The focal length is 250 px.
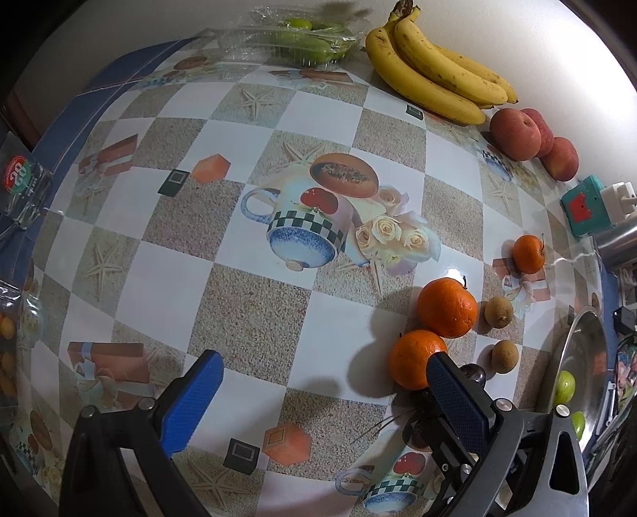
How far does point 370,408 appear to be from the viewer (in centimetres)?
13.7

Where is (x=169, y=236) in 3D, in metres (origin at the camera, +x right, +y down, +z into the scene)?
(-0.107, -0.030, 0.144)

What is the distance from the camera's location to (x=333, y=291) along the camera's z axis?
5.96 inches

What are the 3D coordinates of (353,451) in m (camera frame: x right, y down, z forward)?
(0.020, 0.110, 0.129)

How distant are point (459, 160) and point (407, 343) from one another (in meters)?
0.19

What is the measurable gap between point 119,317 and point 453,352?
9.44 inches

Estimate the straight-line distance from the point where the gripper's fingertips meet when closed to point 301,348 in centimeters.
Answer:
1.7

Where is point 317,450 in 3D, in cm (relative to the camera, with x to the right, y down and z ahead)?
(-0.3, 10.6, 12.6)

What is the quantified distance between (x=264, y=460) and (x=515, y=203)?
0.33 meters

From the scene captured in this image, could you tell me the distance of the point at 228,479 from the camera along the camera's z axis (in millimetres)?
112

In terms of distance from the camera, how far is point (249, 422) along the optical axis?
4.94 inches

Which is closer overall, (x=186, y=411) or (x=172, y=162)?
(x=186, y=411)

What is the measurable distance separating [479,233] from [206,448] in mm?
265

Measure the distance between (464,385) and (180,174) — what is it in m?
0.22

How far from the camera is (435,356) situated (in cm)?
9.9

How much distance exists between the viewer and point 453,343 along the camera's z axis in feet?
0.51

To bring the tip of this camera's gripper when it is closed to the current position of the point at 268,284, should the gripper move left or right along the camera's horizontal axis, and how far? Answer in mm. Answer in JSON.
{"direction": "left", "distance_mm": 33}

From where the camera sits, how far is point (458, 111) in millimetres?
191

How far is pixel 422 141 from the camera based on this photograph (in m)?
0.19

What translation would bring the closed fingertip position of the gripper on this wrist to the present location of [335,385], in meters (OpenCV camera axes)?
(0.008, 0.029, 0.008)

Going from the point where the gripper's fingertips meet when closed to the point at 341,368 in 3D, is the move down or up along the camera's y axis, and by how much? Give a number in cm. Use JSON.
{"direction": "down", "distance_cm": 1.9}

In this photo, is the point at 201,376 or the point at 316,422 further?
the point at 316,422

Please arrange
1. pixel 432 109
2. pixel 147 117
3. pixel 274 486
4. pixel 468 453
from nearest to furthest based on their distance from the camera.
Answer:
pixel 468 453 → pixel 274 486 → pixel 147 117 → pixel 432 109

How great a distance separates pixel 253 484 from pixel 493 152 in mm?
392

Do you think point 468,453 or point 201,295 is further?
point 201,295

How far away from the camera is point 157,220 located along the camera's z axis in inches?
5.71

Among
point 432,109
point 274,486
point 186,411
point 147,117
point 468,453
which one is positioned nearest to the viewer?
point 186,411
